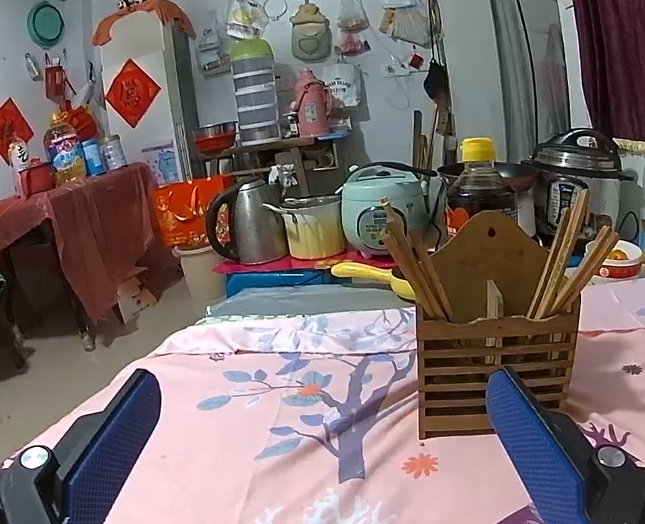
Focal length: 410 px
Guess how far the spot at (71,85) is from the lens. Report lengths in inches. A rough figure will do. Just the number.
93

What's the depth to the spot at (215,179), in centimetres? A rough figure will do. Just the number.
196

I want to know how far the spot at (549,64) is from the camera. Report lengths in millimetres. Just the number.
1864

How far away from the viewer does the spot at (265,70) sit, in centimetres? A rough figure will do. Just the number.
200

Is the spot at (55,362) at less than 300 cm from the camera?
yes

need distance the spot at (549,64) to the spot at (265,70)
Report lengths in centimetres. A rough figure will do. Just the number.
162

